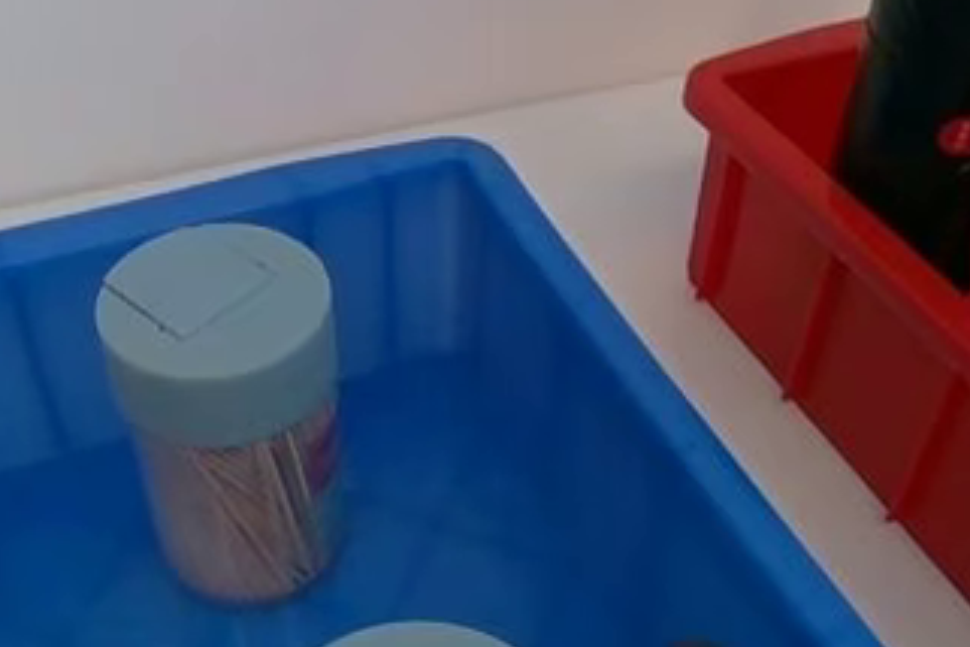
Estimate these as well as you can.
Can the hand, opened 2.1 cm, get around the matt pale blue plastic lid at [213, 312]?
no
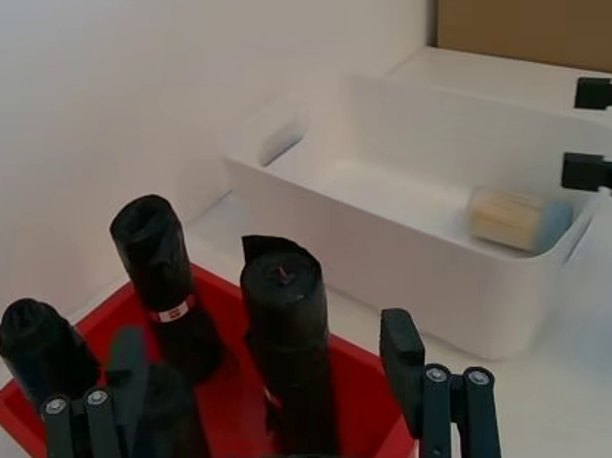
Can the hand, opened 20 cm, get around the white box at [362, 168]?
no
